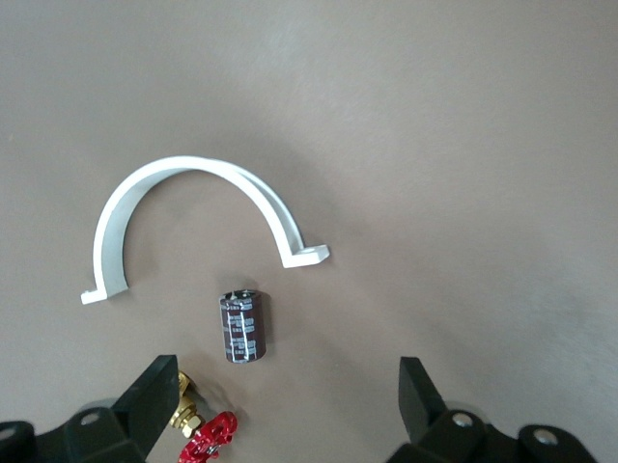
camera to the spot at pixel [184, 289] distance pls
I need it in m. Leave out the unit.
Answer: 0.299
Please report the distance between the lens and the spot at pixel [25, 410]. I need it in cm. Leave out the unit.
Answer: 36.0
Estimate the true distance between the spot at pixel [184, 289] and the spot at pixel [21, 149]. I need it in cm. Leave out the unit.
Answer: 18.9
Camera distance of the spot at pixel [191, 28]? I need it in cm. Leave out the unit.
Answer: 26.8
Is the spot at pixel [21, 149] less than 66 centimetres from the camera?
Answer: Yes.
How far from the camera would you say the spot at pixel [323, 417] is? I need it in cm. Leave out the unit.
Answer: 28.6
